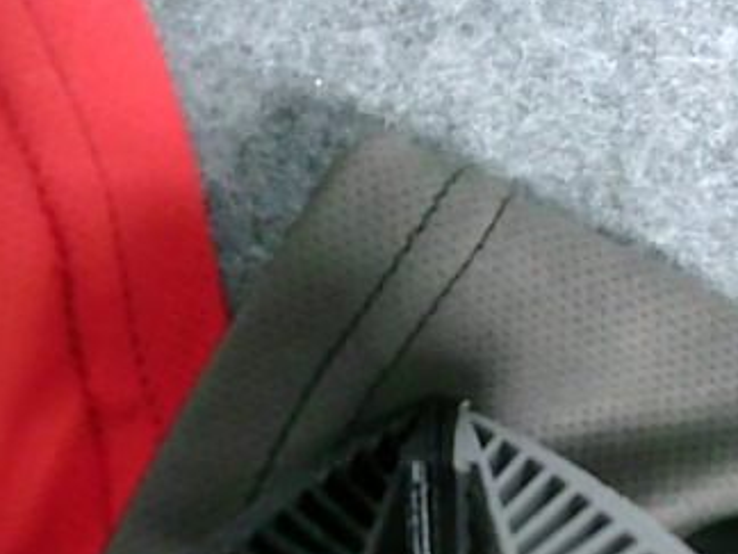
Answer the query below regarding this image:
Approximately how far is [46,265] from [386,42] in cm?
5.5

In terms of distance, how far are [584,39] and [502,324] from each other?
0.146ft

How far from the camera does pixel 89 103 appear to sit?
0.462 ft

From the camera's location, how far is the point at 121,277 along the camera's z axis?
0.142m

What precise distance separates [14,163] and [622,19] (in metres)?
0.085

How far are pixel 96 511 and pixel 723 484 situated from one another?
8.4 centimetres

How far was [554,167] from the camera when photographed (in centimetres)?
14.7

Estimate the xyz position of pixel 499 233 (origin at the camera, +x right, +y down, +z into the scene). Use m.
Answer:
(0.017, -0.006, 0.137)

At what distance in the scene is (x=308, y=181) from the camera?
149 millimetres

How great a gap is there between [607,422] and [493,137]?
44mm

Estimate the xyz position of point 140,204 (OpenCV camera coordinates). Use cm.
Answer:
(-3.1, -1.0, 14.3)

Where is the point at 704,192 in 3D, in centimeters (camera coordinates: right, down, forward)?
(4.9, -1.2, 14.6)

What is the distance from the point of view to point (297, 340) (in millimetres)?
137

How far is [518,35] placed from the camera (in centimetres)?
14.7

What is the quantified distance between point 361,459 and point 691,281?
5.3cm

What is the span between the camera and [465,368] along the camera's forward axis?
136 mm

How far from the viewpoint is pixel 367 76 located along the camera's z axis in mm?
147

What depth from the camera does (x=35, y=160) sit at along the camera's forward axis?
0.137 metres
